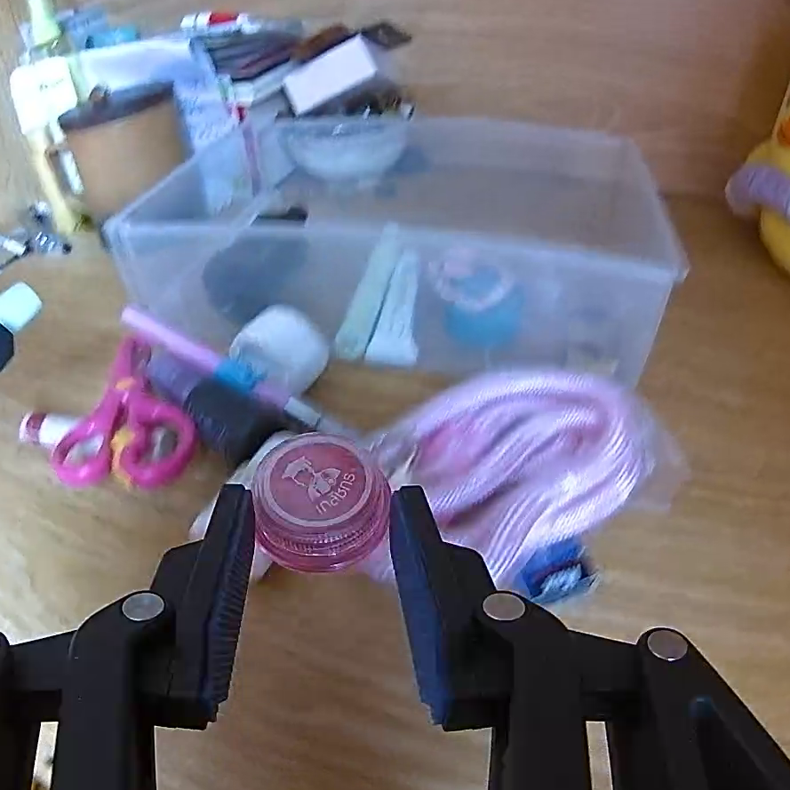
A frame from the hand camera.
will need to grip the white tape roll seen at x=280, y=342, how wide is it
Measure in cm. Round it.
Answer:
4
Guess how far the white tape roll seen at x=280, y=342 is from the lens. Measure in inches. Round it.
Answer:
9
